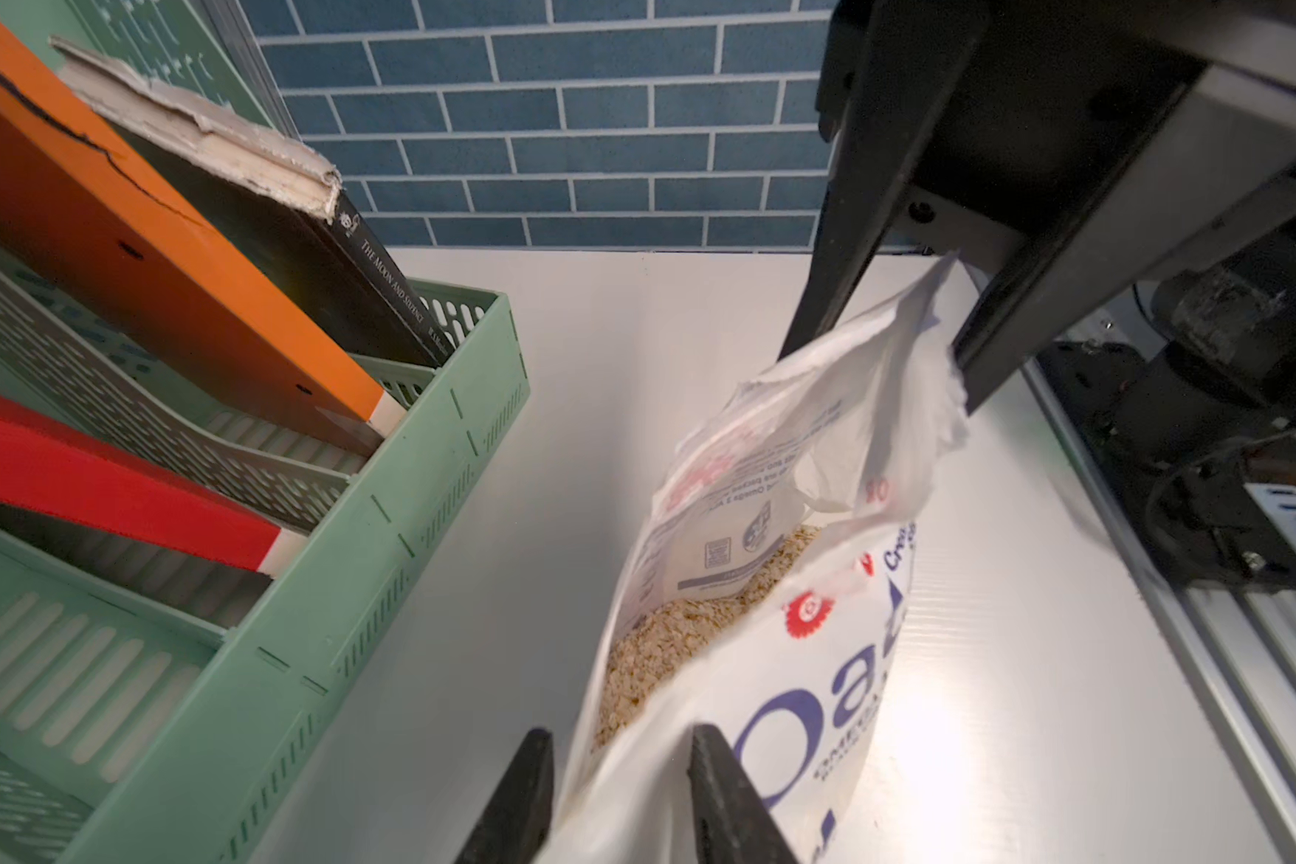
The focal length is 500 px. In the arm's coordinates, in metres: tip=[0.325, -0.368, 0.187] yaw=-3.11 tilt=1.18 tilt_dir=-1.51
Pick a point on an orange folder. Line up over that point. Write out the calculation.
Orange folder: at (35, 170)
Going straight down, the gripper lands at: (622, 734)
Gap right in the image ~ -0.169 m
Gap up in the image ~ 0.130 m
Image right, in the arm's axes = (cos(yaw), sin(yaw)) = (cos(-3.11), sin(-3.11)) = (-1.000, -0.032)
Image up, in the arm's axes = (-sin(yaw), cos(yaw)) = (0.032, -1.000)
Move = gap right * image right + gap up * image up = -0.169 * (-1.000, -0.032) + 0.130 * (0.032, -1.000) = (0.173, -0.125) m
Goal = tip + move = (0.325, -0.368) + (0.173, -0.125) = (0.498, -0.493) m
Length of the move = sqrt(0.173**2 + (-0.125)**2) = 0.213 m
Lined up before moving (within 0.02 m)? 0.213 >= 0.02, so no
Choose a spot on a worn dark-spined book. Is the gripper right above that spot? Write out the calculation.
Worn dark-spined book: at (266, 189)
Going straight down, the gripper lands at: (622, 734)
Gap right in the image ~ -0.139 m
Gap up in the image ~ 0.178 m
Image right, in the arm's axes = (cos(yaw), sin(yaw)) = (cos(-3.11), sin(-3.11)) = (-1.000, -0.032)
Image up, in the arm's axes = (-sin(yaw), cos(yaw)) = (0.032, -1.000)
Move = gap right * image right + gap up * image up = -0.139 * (-1.000, -0.032) + 0.178 * (0.032, -1.000) = (0.145, -0.174) m
Goal = tip + move = (0.325, -0.368) + (0.145, -0.174) = (0.470, -0.542) m
Length of the move = sqrt(0.145**2 + (-0.174)**2) = 0.226 m
Lined up (within 0.02 m)? 0.226 >= 0.02, so no
